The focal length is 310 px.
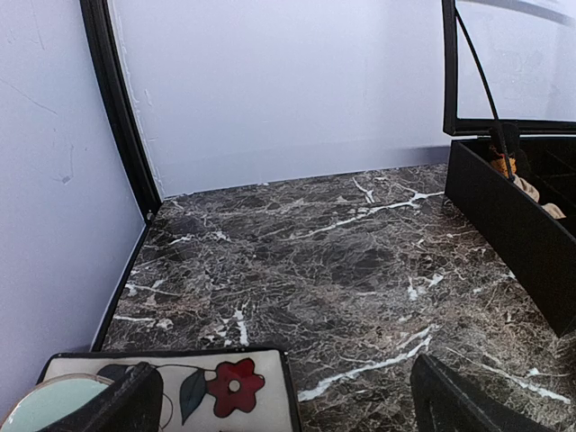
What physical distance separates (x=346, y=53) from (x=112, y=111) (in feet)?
1.12

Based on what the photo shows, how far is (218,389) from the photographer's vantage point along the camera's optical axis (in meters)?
0.18

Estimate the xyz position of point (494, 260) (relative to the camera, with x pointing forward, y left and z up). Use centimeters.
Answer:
(25.9, -21.6, -4.4)

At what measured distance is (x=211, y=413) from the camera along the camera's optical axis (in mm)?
170

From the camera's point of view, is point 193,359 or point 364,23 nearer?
point 193,359

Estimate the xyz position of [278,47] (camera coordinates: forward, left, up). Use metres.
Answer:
(0.370, 0.003, 0.226)

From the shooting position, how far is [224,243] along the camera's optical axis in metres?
0.34

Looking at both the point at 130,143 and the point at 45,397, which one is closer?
the point at 45,397

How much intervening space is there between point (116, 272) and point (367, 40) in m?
0.46

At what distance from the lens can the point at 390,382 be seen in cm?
18.4

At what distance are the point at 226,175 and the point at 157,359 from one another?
0.33 meters

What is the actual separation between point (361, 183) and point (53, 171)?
38.3 cm

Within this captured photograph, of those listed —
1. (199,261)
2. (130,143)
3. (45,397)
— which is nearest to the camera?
(45,397)

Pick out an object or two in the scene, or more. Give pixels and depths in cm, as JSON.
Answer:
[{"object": "flowered tile", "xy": [224, 382], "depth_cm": 18.7}]

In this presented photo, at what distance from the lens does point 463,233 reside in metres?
0.30

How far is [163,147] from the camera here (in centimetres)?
44.5

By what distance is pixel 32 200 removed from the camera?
9.01 inches

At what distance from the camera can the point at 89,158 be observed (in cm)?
33.6
